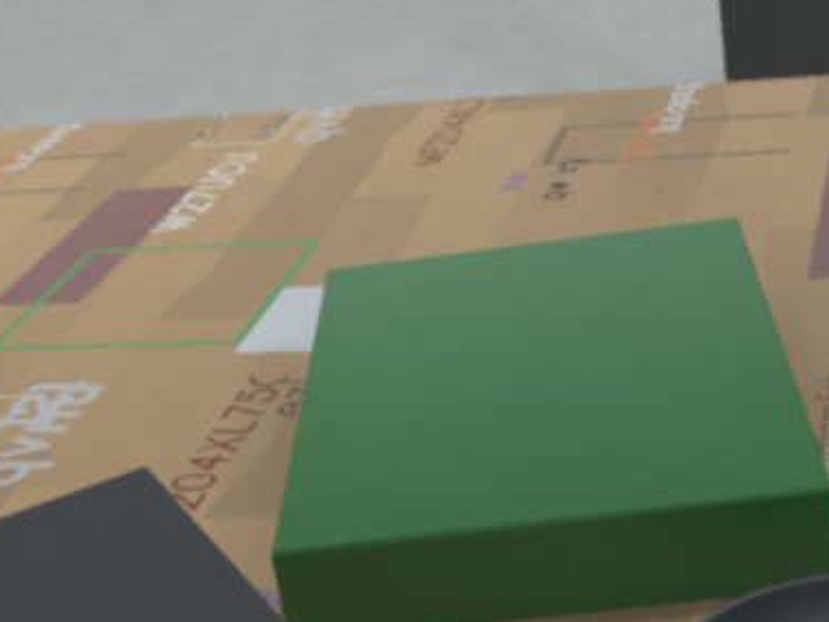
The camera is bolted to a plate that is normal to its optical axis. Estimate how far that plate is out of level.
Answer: 67°
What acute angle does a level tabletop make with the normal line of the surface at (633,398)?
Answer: 90°
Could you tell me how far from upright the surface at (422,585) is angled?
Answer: 0°
